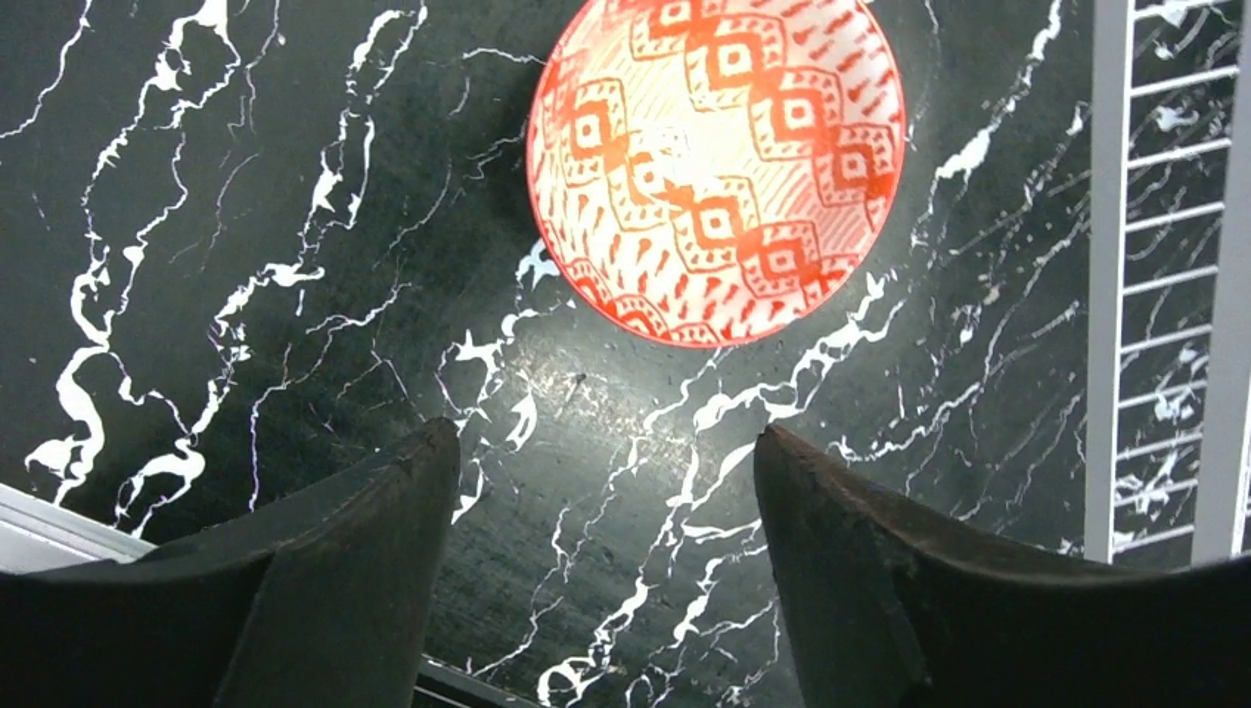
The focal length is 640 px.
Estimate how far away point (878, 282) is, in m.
0.296
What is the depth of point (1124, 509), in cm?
35.6
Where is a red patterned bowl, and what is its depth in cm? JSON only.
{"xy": [719, 162], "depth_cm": 23.6}
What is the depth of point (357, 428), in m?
0.282
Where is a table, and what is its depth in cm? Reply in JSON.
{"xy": [222, 221], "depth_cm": 25.0}
